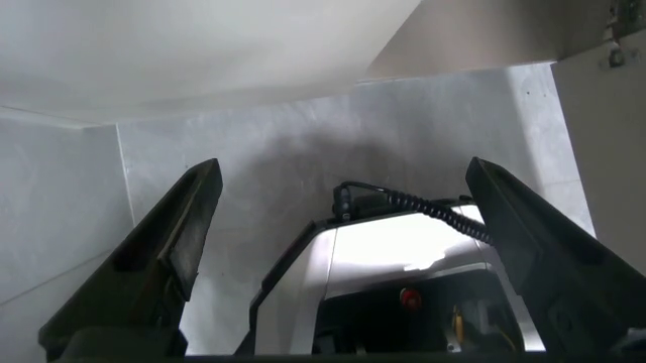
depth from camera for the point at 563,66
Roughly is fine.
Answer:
0.55 metres
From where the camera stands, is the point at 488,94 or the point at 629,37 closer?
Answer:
the point at 629,37
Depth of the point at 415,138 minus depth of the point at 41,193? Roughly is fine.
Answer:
0.24 metres
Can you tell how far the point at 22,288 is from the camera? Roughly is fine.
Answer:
0.39 metres
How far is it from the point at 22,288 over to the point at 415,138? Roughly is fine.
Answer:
0.66 metres
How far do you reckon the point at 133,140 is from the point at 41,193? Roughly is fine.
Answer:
0.21 metres
